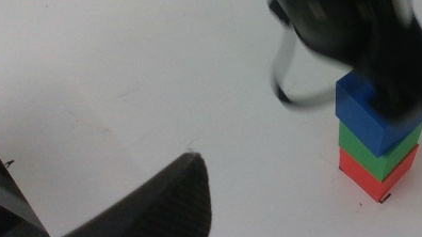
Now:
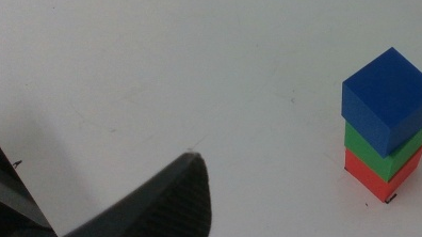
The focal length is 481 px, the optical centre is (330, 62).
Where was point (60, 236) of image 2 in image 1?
[54, 236]
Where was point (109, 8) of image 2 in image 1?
[102, 6]
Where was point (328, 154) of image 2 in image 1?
[323, 153]
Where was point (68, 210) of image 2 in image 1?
[63, 210]
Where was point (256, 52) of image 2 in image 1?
[250, 52]
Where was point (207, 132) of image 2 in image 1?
[201, 132]
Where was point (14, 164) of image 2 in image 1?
[6, 164]
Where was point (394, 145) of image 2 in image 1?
[388, 145]
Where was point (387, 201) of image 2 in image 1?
[381, 200]
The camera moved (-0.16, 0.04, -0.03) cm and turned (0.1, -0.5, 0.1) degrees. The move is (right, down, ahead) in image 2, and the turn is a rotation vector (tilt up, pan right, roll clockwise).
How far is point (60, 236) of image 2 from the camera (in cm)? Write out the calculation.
In image 1: (54, 236)
Lens distortion: small
With the camera's turn undone = (54, 236) rotated by (-0.1, 0.5, -0.1) degrees = (60, 237)
Parallax in y = 237 - 236 = 1 px, too small to triangulate
Depth by eye ~ 43.2 cm
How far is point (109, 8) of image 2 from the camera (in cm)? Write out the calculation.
In image 1: (102, 6)
Lens distortion: small
With the camera's turn undone = (102, 6) rotated by (-0.1, 0.5, -0.1) degrees = (107, 7)
Parallax in x = 107 - 109 = -2 px, too small to triangulate
Depth by eye ~ 57.1 cm
